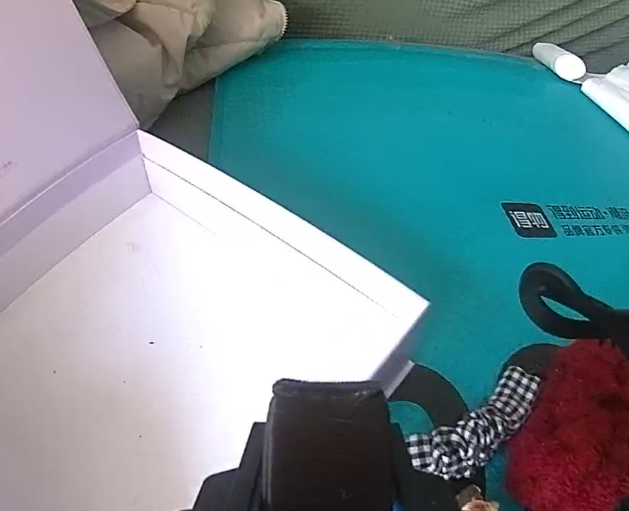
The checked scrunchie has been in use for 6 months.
Determine whether the open white box at pixel [122, 352] is positioned at a distance of less than 500 millimeters from the camera.
Yes
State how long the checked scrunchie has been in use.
The checked scrunchie has been in use for 6 months.
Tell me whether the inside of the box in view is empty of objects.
Yes, it looks empty.
Next: the red fluffy scrunchie at pixel [576, 434] or the checked scrunchie at pixel [471, 434], which is closer to the camera?
The red fluffy scrunchie is the nearer one.
Are the camera and the surface at [173, 270] less than 500 millimeters apart?
Yes
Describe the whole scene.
An open white box fills the left side of the view, beside a teal surface printed with dark Chinese lettering. At the lower right are a black-and-white checked scrunchie, a fluffy red item and a black loop. Beige fabric is bunched up at the top left, and a dark gripper part reaches in from the bottom edge.
Between the surface at [320, 421] and the surface at [503, 85], which is further from where the shot was taken?
The surface at [503, 85] lies farther out.
